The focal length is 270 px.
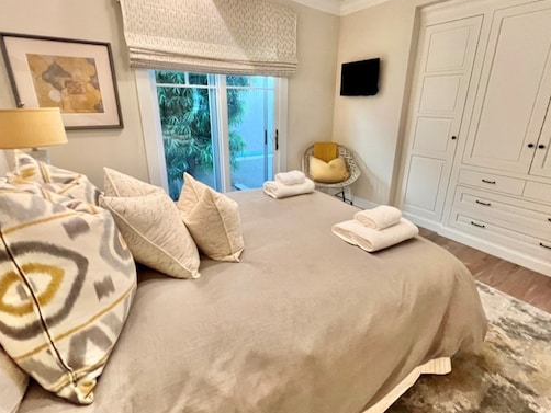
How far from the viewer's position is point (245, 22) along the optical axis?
267 cm

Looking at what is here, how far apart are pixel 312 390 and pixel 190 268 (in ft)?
2.05

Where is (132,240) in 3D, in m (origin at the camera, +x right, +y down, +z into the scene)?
(-0.54, 0.12, 1.02)

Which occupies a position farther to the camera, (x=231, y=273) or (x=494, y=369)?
(x=494, y=369)

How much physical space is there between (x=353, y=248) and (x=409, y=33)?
266cm

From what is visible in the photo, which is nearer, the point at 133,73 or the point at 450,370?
the point at 450,370

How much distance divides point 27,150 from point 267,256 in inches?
78.6

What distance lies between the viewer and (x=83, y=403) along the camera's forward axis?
0.67 meters

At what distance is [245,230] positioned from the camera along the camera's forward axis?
5.16ft

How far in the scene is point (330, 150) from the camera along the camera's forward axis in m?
3.60

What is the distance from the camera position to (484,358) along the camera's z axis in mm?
1541

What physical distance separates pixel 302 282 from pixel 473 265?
2.14 metres

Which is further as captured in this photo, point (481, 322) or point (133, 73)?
point (133, 73)

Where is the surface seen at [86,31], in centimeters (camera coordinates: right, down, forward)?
(-151, -141, 208)

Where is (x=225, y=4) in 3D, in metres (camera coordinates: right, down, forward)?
(-0.49, -1.99, 2.52)

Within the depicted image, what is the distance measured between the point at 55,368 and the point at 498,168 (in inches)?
126

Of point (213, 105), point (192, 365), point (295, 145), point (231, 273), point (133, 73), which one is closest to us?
point (192, 365)

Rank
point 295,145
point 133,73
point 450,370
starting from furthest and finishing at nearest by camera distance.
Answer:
1. point 295,145
2. point 133,73
3. point 450,370

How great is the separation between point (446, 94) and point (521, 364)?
2.36m

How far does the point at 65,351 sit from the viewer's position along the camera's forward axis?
66cm

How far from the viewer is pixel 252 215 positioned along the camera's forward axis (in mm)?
1796

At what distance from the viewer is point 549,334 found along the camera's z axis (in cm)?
171

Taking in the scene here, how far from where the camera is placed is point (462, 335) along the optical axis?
1.31 m
